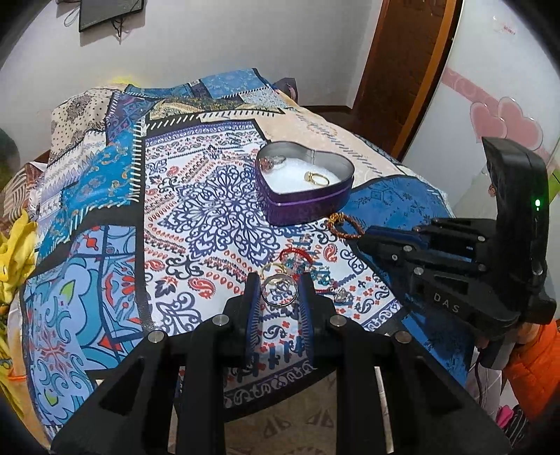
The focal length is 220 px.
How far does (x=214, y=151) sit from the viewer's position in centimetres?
25.7

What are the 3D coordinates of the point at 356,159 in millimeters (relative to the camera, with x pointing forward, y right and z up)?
(271, 104, 90)

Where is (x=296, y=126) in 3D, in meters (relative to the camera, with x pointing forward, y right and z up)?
(0.330, 0.026, 0.165)

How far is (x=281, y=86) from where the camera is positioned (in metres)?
1.270

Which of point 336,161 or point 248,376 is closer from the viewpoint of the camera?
point 248,376

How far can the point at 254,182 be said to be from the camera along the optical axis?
0.233m

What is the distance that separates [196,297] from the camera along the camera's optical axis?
4.54 inches

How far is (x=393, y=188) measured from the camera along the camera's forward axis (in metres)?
0.233

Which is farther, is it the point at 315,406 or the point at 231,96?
the point at 231,96

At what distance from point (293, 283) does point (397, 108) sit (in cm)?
195.4

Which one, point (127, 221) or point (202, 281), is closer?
point (202, 281)

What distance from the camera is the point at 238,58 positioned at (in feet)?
3.678

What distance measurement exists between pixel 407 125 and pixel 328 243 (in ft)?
3.901

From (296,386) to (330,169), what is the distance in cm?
20.2

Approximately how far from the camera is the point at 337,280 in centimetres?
15.6

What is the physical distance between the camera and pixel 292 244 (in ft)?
0.579

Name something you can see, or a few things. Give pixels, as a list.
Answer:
- silver ring [279, 289]

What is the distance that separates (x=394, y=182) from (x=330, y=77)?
1.921 metres
